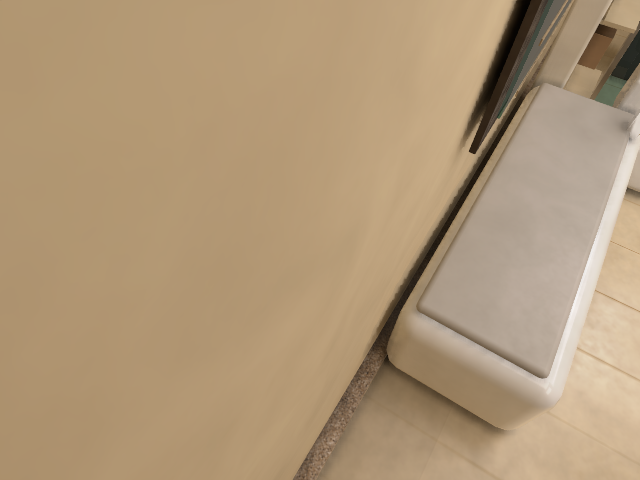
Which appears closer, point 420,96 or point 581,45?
point 420,96

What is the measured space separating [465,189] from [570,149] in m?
0.551

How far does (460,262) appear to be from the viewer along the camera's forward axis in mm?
1692

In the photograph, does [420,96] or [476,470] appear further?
[476,470]

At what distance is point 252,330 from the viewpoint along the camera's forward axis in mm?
470

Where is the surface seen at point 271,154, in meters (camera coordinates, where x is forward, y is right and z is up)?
(0.324, -0.035, 0.062)

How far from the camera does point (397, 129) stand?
0.601m

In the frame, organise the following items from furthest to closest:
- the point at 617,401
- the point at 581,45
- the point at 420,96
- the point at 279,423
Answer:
1. the point at 581,45
2. the point at 617,401
3. the point at 279,423
4. the point at 420,96

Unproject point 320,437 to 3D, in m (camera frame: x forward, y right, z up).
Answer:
(1.718, 0.002, -0.754)

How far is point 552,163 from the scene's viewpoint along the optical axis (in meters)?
2.007

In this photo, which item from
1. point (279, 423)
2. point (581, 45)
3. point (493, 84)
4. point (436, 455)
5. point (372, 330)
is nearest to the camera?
point (279, 423)

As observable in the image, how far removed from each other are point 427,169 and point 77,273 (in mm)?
865

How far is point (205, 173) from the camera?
26.4 centimetres

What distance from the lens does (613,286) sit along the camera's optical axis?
2213 millimetres

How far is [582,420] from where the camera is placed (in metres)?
1.844

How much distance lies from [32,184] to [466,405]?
1.858 m

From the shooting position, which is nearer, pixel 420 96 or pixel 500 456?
pixel 420 96

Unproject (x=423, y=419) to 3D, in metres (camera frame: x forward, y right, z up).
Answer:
(1.826, 0.420, -0.728)

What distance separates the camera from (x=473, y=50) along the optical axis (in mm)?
805

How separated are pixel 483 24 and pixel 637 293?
6.580 ft

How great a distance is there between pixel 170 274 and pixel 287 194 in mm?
135

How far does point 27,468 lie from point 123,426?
3.04 inches

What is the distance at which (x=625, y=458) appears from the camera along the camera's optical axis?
5.798 feet
